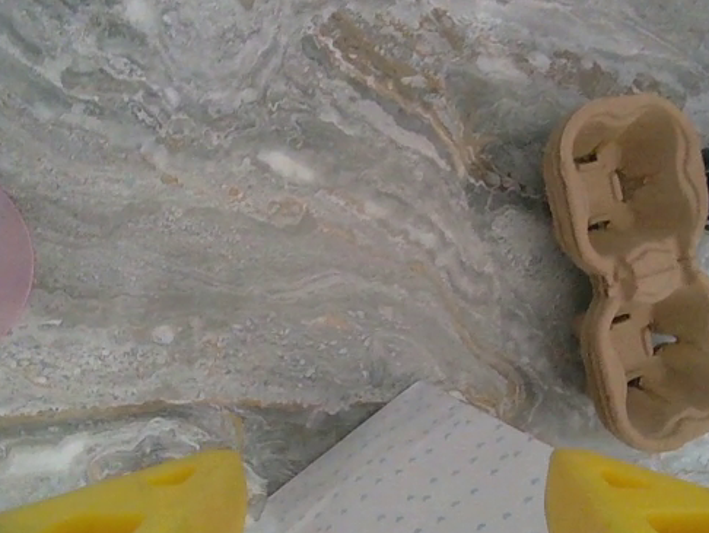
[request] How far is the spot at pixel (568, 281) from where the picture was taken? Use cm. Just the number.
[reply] 38.3
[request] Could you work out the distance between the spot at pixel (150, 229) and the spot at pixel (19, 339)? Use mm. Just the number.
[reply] 83
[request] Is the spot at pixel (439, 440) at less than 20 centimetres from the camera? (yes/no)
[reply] No.
